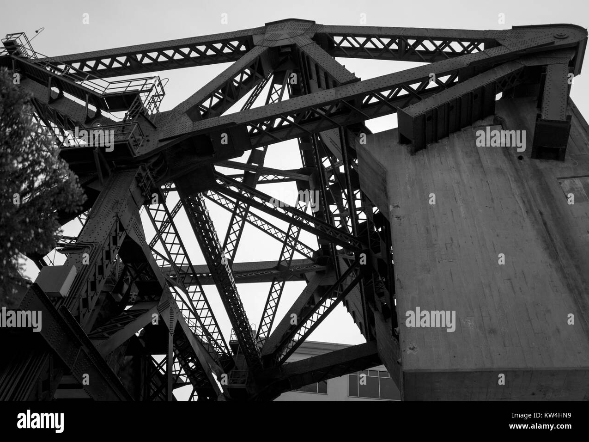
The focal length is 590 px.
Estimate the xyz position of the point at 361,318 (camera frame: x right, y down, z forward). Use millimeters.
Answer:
(2328, 3356, 20392)

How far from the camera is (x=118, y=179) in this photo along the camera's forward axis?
42.3 ft

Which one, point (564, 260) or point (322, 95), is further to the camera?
point (322, 95)

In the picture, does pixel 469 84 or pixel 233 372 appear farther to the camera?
pixel 233 372

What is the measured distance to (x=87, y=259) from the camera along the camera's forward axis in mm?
10733

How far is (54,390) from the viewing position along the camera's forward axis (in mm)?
9475

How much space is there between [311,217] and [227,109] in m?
3.69

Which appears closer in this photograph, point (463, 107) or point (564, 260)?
point (564, 260)

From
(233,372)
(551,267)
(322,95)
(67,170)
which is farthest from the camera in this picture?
(233,372)

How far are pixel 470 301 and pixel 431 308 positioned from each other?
0.72 m

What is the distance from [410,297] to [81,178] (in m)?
7.59

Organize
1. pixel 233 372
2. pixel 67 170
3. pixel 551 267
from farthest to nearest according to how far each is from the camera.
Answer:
pixel 233 372
pixel 551 267
pixel 67 170

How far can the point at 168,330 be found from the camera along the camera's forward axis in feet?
53.2

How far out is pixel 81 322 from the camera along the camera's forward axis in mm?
10405

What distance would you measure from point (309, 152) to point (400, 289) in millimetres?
10355

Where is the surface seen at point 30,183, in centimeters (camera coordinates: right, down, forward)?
(-392, -56, 876)

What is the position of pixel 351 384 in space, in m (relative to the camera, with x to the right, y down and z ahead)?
(3.79, 10.80, 39.06)

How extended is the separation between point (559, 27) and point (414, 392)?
10684 mm

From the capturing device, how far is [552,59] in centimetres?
1486

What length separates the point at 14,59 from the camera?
52.9ft

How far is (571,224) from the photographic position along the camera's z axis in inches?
481

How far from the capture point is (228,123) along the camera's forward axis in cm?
1372

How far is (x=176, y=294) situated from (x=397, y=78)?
31.4 feet
